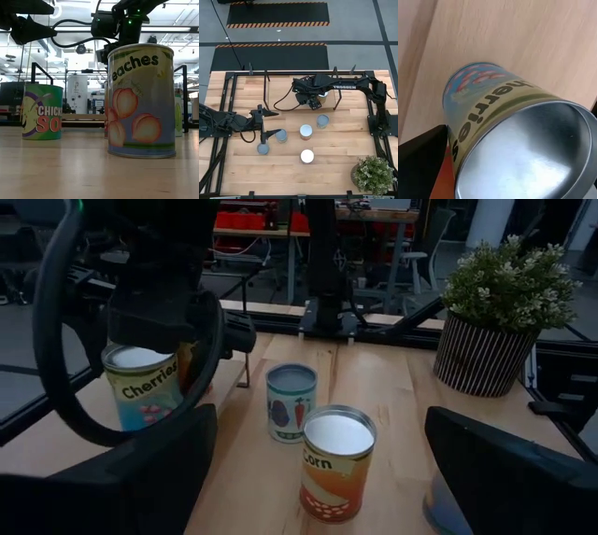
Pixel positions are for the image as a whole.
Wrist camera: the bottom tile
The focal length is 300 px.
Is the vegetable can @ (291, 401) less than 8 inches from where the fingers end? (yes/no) no
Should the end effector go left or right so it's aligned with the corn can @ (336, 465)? To line up with the corn can @ (336, 465), the gripper must shift right.
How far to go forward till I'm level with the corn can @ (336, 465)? Depth-wise, along the approach, the corn can @ (336, 465) lies in front of the fingers by 4.9 inches.
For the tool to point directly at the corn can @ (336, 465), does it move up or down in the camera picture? In the wrist camera image, pointing straight at the corn can @ (336, 465) requires the gripper to move down.
